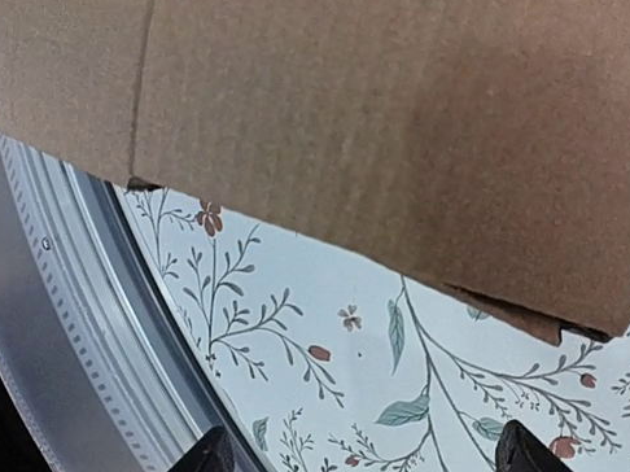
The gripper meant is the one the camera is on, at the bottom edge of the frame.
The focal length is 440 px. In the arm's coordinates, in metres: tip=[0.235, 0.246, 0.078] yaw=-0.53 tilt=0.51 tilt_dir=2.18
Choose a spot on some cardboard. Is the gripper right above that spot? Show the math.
Cardboard: at (475, 100)
Going straight down, the gripper lands at: (451, 326)
Offset right in the image ≈ 0.022 m
Offset up in the image ≈ 0.075 m
Image right, in the arm's axes = (cos(yaw), sin(yaw)) = (cos(-0.53), sin(-0.53)) = (0.863, -0.506)
Image up, in the arm's axes = (-sin(yaw), cos(yaw)) = (0.506, 0.863)
Move = offset right × image right + offset up × image up = 0.022 × (0.863, -0.506) + 0.075 × (0.506, 0.863) = (0.057, 0.054) m
Target = tip + move = (0.235, 0.246) + (0.057, 0.054) = (0.292, 0.300) m
Distance to move = √(0.057² + 0.054²) = 0.079 m
Lined up (within 0.02 m)? 0.079 ≥ 0.02, so no
